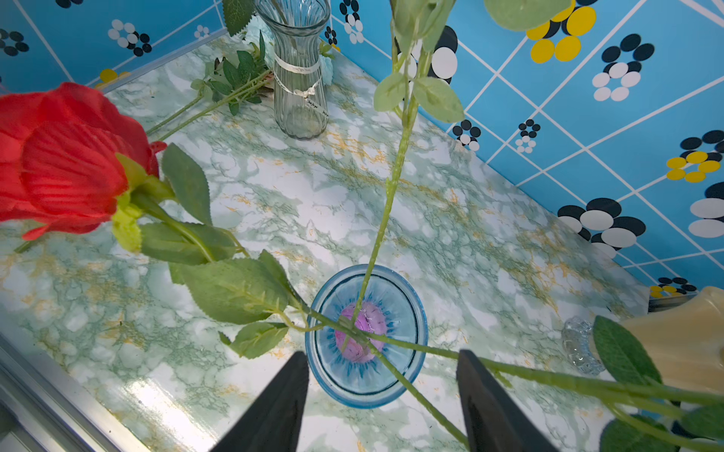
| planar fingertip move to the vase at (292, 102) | left 5.8 inches, up 2.5 inches |
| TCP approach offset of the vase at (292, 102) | 16.2 inches |
